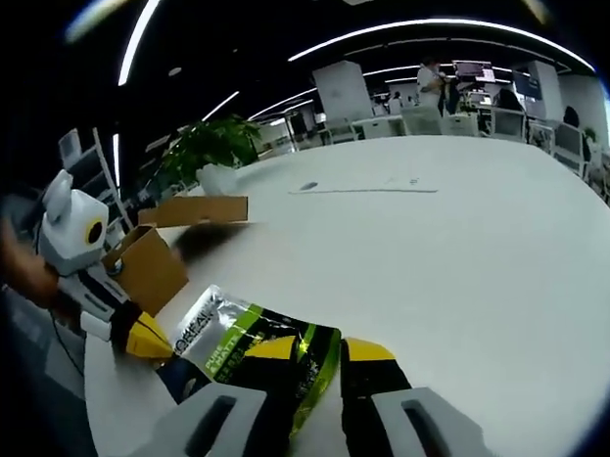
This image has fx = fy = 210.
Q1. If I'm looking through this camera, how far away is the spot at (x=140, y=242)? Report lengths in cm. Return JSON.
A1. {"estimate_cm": 20.0}

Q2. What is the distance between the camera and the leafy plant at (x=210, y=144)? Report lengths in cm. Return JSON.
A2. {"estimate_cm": 61.2}

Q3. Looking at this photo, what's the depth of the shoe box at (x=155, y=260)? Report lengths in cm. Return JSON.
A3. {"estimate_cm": 21.6}

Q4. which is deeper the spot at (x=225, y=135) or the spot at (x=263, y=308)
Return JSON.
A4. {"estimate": "spot at (x=225, y=135)"}

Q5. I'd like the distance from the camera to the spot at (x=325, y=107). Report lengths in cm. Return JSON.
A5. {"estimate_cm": 499.2}

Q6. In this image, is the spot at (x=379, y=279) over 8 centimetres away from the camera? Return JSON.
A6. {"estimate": true}

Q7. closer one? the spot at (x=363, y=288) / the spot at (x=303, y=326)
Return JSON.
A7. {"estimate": "spot at (x=303, y=326)"}

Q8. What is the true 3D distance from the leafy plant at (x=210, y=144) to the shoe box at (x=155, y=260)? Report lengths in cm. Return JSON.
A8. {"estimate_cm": 53.0}

